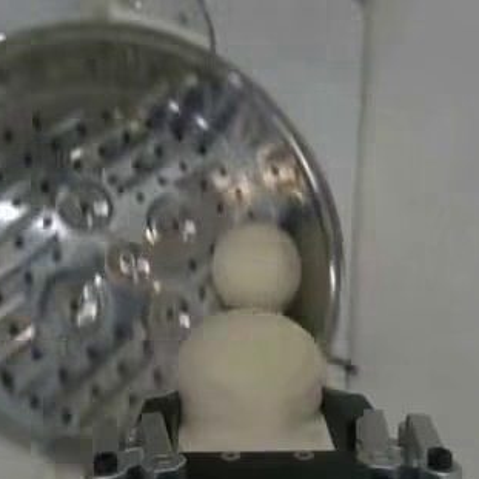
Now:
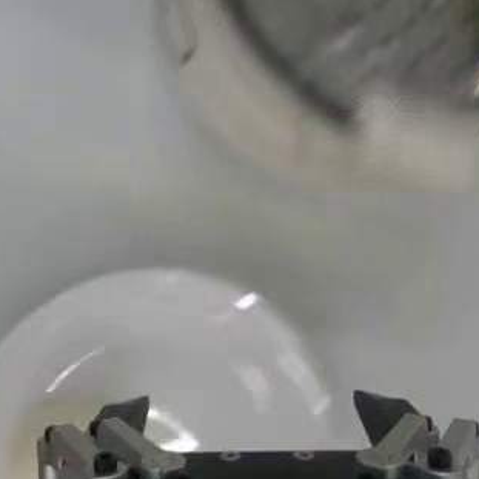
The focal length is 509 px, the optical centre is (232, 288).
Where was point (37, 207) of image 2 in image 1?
out of view
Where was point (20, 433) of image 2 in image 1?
out of view
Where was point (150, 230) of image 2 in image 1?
out of view
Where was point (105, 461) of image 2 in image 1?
on the gripper
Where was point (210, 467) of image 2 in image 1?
on the gripper
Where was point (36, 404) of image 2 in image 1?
out of view
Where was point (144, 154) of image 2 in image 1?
out of view
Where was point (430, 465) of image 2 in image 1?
on the gripper
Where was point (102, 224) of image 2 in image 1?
out of view
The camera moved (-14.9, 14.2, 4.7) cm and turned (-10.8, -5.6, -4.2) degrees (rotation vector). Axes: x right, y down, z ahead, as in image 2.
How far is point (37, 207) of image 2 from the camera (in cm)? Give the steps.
Same point in image 1: out of view, so can't triangulate
Estimated depth ≈ 40.1 cm
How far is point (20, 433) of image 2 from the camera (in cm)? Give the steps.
Same point in image 1: out of view, so can't triangulate
Estimated depth ≈ 38.7 cm
